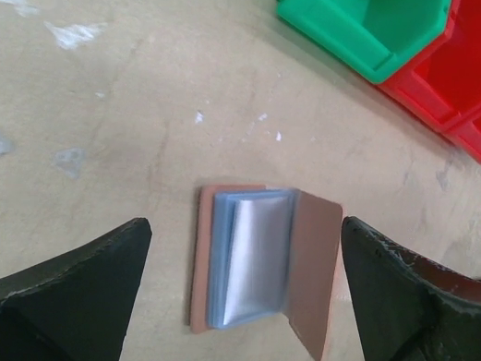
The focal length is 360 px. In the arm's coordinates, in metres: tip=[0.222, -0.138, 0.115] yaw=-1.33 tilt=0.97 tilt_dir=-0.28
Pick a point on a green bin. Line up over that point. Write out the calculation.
Green bin: at (390, 18)
Where the gripper would land: (154, 198)
Offset right in the picture ≈ 0.198 m
Offset up in the picture ≈ 0.149 m
Picture right, in the arm's axes = (cos(yaw), sin(yaw)) = (cos(-1.33), sin(-1.33)) = (0.238, -0.971)
Picture up, in the arm's axes = (-sin(yaw), cos(yaw)) = (0.971, 0.238)
Move = offset right × picture right + offset up × picture up = 0.198 × (0.238, -0.971) + 0.149 × (0.971, 0.238) = (0.192, -0.157) m
New position = tip + move = (0.222, -0.138) + (0.192, -0.157) = (0.414, -0.295) m
Length of the move = √(0.192² + (-0.157)²) = 0.248 m
Lined up already (within 0.02 m)? 0.248 ≥ 0.02, so no
